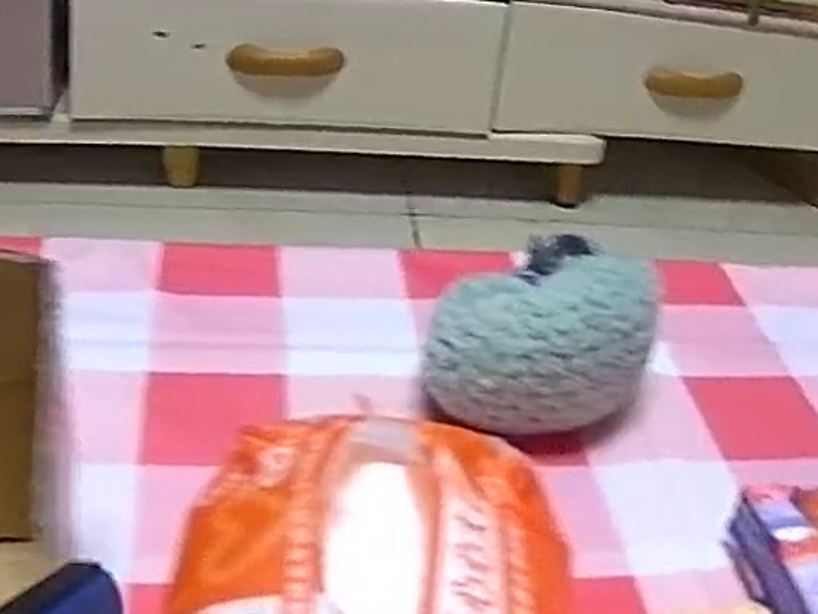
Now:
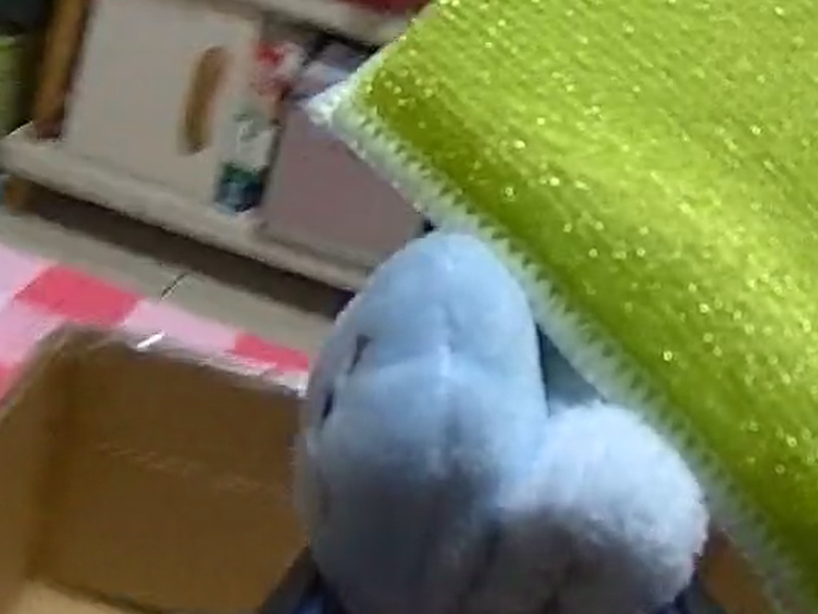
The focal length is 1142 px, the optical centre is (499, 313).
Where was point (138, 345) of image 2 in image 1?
out of view
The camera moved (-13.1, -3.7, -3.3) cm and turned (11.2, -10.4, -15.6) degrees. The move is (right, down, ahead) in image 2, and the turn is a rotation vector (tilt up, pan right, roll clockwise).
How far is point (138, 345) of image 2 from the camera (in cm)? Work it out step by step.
Same point in image 1: out of view, so can't triangulate
Estimated depth: about 30.0 cm
